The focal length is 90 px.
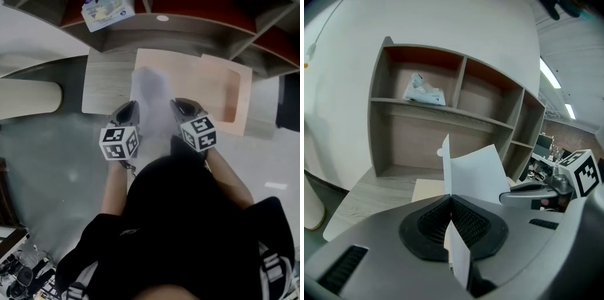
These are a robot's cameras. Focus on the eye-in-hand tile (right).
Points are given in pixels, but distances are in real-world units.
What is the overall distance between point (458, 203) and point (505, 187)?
12.8 centimetres

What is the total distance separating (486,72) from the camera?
30.0cm

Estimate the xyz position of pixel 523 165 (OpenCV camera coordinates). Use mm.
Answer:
(483, 107, 527)

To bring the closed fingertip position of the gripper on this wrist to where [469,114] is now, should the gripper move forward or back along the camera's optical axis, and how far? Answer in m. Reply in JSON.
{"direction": "forward", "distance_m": 0.206}

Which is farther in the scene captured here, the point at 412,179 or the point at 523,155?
the point at 523,155

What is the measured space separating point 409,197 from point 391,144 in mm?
297

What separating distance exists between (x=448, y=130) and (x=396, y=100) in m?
0.277

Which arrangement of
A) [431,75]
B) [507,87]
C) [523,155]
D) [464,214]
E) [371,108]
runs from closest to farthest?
1. [464,214]
2. [371,108]
3. [431,75]
4. [507,87]
5. [523,155]

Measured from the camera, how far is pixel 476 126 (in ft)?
1.532

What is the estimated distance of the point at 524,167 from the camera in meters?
0.519

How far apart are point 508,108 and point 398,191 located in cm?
66.6

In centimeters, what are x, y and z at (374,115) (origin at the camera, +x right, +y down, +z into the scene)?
(-31.1, -13.8, 25.8)

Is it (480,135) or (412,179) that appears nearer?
(412,179)

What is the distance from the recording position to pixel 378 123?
0.295 metres

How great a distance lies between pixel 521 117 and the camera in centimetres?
51.1

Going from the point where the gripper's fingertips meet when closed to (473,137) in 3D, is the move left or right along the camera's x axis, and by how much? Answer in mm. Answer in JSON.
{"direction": "right", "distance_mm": 107}

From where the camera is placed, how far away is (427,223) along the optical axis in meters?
0.062

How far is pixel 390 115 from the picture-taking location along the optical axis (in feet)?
1.164

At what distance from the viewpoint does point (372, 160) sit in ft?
0.973

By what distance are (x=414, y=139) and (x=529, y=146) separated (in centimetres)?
66.9

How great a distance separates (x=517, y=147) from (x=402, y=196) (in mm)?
769

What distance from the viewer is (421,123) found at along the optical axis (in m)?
0.411

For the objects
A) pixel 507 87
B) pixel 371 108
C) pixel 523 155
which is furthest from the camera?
pixel 523 155

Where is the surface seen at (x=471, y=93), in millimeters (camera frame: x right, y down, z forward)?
(90, -286, 406)

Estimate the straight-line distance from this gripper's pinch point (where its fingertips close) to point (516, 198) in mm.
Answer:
113

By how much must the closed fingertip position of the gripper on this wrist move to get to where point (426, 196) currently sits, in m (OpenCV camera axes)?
(-0.114, 0.133, 0.213)
